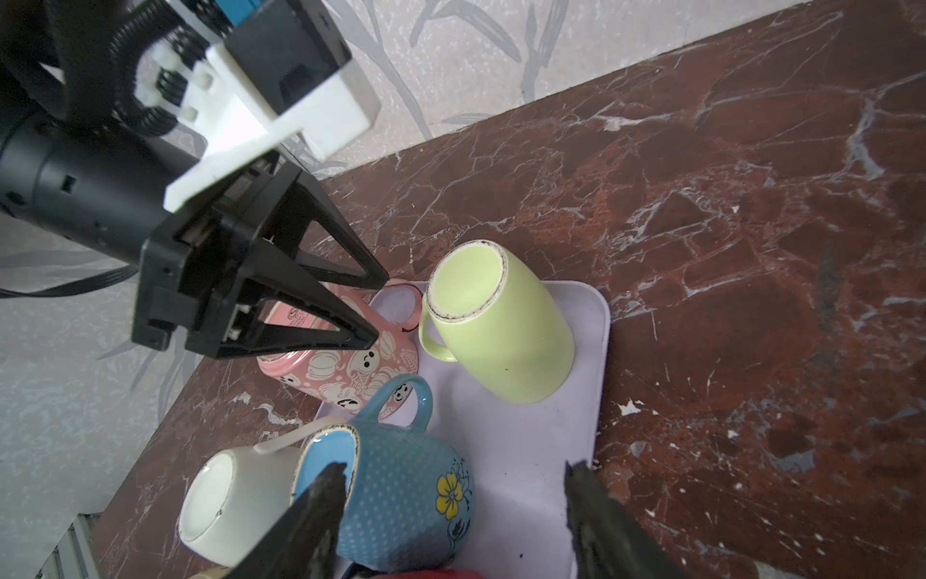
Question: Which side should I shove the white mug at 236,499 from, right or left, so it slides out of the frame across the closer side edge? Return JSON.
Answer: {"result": "right"}

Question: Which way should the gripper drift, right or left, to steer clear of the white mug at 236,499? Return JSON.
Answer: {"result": "right"}

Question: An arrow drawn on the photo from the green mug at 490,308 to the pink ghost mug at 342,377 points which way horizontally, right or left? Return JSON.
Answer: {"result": "left"}

